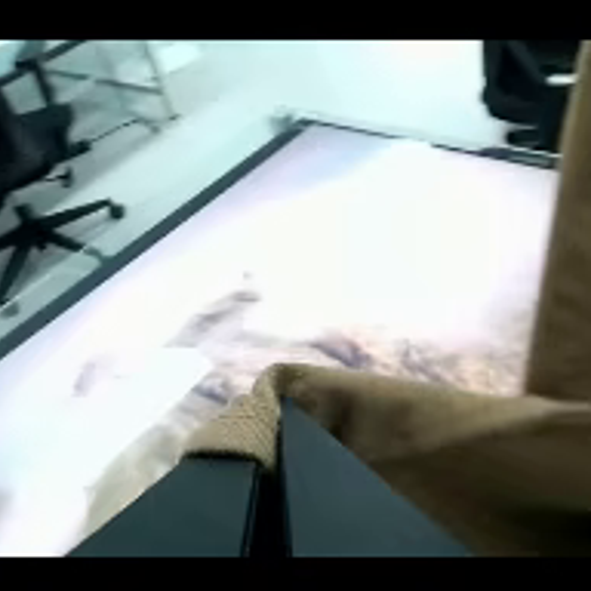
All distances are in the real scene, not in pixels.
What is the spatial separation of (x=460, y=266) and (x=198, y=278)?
15.68 inches

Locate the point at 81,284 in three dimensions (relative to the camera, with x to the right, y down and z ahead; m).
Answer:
(-0.351, -0.018, 1.205)

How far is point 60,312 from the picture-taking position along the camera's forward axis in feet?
3.815

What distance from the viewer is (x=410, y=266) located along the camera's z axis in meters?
1.082

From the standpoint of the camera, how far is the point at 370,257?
112.3 centimetres

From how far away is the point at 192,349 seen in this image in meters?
1.031

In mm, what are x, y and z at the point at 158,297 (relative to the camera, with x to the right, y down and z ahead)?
(-212, 2, 1141)

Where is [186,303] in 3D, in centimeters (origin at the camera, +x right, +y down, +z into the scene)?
(-16.5, 1.2, 111.5)

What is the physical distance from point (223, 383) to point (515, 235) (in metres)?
0.473

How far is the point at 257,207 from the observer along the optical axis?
4.211 ft

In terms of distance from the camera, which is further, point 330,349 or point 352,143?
point 352,143

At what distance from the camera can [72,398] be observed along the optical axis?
3.285 ft

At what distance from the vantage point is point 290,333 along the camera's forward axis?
1.024 m

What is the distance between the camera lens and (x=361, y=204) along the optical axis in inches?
48.43

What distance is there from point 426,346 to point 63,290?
23.99 inches

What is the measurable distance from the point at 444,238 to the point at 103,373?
0.538 metres

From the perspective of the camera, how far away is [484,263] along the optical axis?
41.28 inches

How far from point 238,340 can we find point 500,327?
0.349 meters

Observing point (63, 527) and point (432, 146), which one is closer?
point (63, 527)

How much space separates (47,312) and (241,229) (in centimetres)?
34.3
